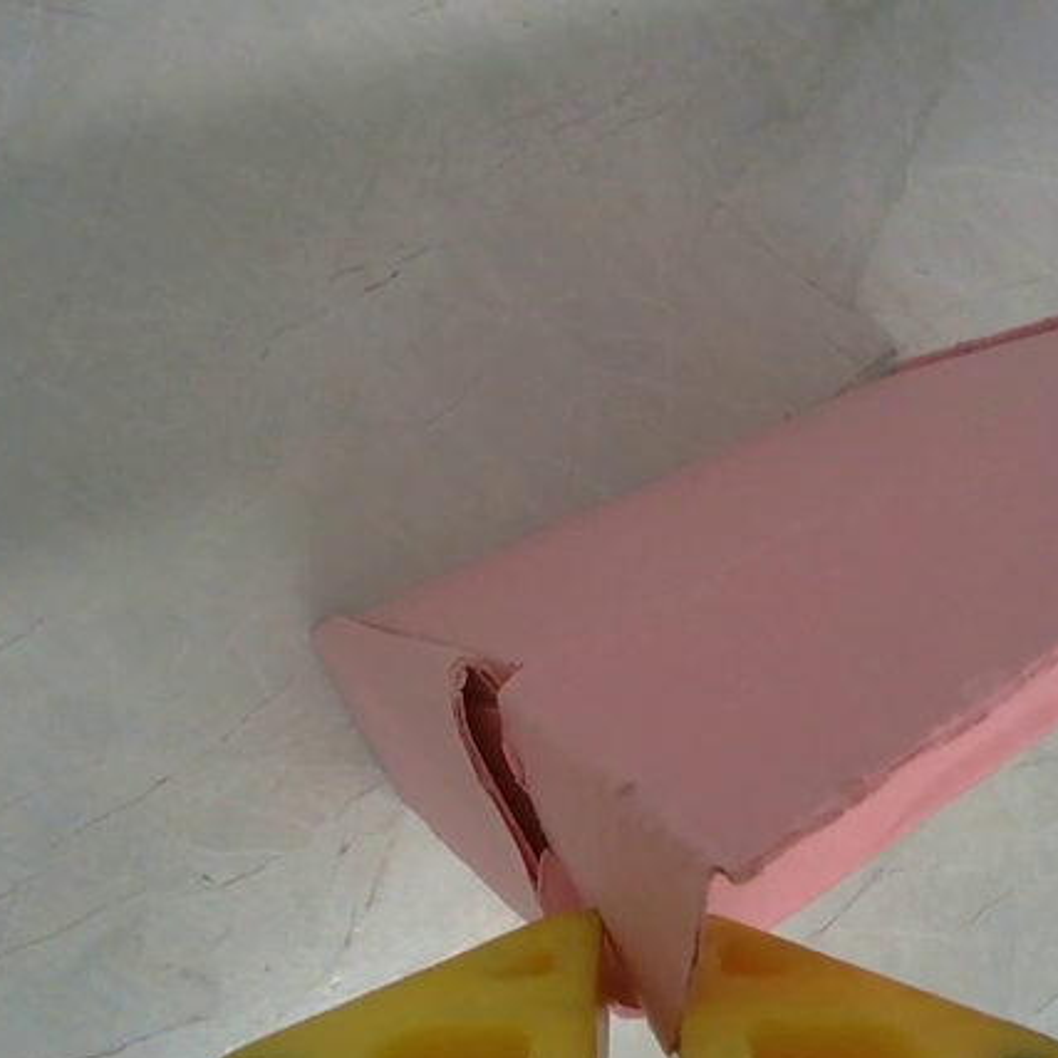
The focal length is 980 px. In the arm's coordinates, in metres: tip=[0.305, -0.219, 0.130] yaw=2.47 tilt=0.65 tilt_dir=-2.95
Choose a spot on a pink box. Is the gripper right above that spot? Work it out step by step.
Pink box: at (695, 699)
Going straight down, the gripper lands at: (394, 795)
Offset right in the image ≈ 0.002 m
Offset up in the image ≈ 0.026 m
Image right, in the arm's axes = (cos(yaw), sin(yaw)) = (cos(2.47), sin(2.47)) = (-0.783, 0.622)
Image up, in the arm's axes = (-sin(yaw), cos(yaw)) = (-0.622, -0.783)
Move = offset right * image right + offset up * image up = 0.002 * (-0.783, 0.622) + 0.026 * (-0.622, -0.783) = (-0.018, -0.019) m
New position = tip + move = (0.305, -0.219) + (-0.018, -0.019) = (0.287, -0.238) m
Length of the move = sqrt((-0.018)^2 + (-0.019)^2) = 0.026 m
Lined up (within 0.02 m)? 0.026 >= 0.02, so no
